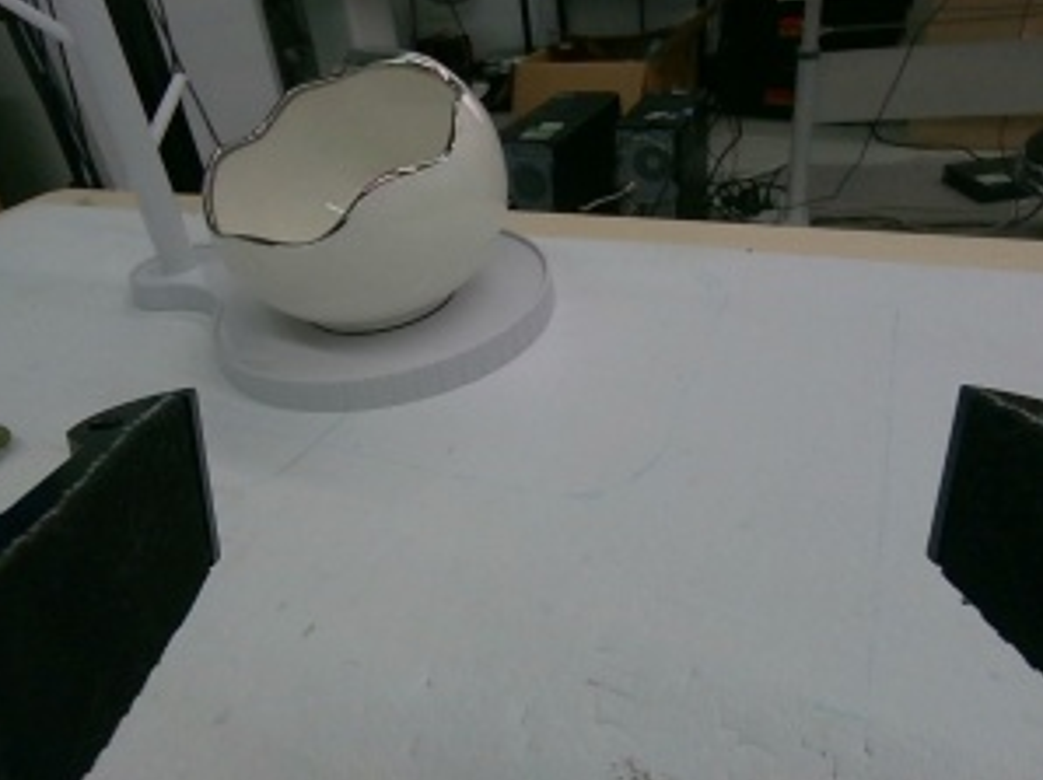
Input: How broad is the white egg-shaped bowl at (334, 176)? Give it in millimeters.
Output: 122 millimeters
Input: Please report the distance between the lens and the white egg-shaped bowl at (334, 176). Give it in millimeters.
Output: 383 millimeters
